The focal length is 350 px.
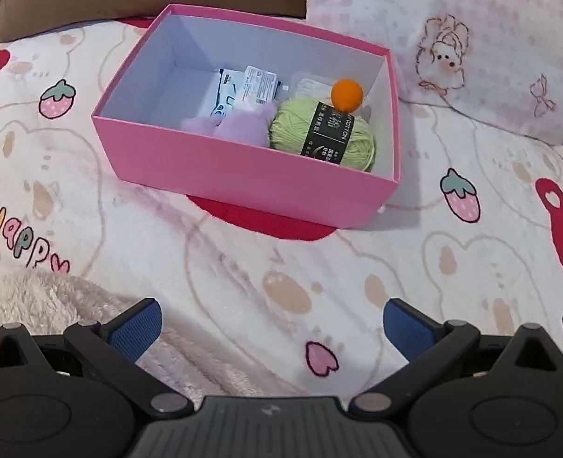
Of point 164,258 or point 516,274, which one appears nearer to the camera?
point 164,258

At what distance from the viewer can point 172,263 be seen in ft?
1.104

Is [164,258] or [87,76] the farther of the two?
[87,76]

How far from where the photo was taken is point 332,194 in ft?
1.085

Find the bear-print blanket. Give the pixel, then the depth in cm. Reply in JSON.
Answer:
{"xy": [78, 222], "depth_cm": 33.2}

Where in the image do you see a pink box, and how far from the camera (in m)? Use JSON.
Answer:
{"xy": [245, 175], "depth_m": 0.323}

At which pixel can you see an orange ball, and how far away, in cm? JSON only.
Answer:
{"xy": [347, 95], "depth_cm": 39.4}

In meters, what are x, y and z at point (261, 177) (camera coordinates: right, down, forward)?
(-0.019, -0.048, 0.323)

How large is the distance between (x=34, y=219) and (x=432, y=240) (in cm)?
47.5

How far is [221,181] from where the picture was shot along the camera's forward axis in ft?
1.106

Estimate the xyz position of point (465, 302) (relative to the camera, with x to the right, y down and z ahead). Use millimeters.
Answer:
(223, 89, 370)

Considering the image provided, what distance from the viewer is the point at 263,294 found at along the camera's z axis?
0.339 m

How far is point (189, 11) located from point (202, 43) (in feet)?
0.170

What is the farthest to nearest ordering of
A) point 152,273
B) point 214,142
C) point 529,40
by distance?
point 529,40, point 152,273, point 214,142

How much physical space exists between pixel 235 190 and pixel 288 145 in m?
0.079

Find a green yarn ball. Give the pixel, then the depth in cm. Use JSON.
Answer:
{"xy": [322, 133], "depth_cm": 35.9}

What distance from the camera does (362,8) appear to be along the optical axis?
396 millimetres

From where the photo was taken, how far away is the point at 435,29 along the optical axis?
0.403 meters

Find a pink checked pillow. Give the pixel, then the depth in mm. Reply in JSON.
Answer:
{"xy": [473, 26], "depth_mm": 393}

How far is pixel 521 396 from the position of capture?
5.3 cm

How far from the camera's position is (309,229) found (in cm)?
38.2

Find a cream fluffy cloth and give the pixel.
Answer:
(46,305)

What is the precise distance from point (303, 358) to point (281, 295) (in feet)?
0.221
